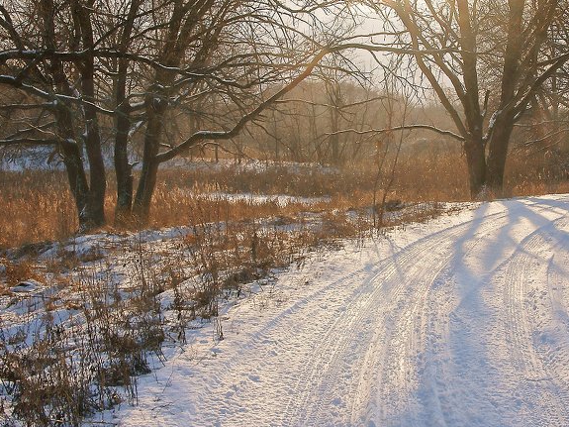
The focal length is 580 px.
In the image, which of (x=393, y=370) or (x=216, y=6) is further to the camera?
(x=216, y=6)

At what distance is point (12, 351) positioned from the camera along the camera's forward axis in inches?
211

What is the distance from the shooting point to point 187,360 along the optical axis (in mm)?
4462

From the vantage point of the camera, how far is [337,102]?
9849 mm

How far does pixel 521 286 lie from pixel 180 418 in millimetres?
3756

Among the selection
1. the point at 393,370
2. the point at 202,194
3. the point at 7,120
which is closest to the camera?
the point at 393,370

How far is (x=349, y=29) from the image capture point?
31.3 feet

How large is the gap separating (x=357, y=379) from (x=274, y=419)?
2.22 feet

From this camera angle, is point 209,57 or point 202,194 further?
point 202,194

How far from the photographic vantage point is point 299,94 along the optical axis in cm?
1241

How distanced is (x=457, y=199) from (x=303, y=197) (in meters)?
5.93

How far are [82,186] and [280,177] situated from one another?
11007 mm

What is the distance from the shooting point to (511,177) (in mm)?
23987

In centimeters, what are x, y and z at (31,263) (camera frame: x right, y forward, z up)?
(-349, 877, -68)

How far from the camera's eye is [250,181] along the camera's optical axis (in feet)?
77.0

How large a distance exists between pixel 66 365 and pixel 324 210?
8.99 metres

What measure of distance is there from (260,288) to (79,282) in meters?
2.36

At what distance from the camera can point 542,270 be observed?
20.8ft

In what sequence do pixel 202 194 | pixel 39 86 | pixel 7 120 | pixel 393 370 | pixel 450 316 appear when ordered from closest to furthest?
1. pixel 393 370
2. pixel 450 316
3. pixel 39 86
4. pixel 7 120
5. pixel 202 194

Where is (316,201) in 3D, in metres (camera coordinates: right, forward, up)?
(0.99, 17.21, 0.36)

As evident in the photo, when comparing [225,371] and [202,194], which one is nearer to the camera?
[225,371]

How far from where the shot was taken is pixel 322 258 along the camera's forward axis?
7570 mm

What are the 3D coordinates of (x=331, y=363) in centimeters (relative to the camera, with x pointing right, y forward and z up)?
(36, 420, -107)
